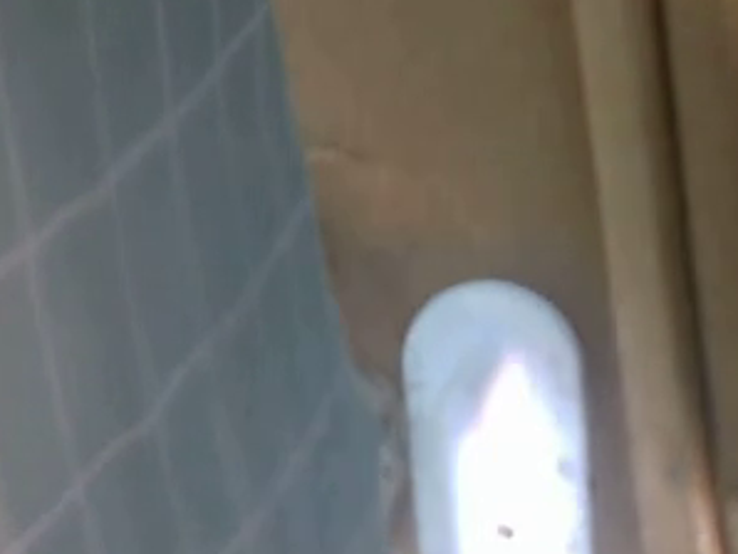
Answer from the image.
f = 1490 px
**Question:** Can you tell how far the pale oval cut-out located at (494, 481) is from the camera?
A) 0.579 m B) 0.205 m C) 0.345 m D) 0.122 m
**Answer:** D)

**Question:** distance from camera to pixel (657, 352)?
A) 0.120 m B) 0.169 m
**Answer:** A)

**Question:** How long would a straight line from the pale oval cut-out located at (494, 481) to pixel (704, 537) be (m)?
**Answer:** 0.019 m

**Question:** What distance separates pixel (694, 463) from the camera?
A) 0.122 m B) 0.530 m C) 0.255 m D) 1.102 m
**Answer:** A)

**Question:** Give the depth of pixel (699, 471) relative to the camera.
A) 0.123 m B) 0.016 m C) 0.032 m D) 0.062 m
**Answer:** A)

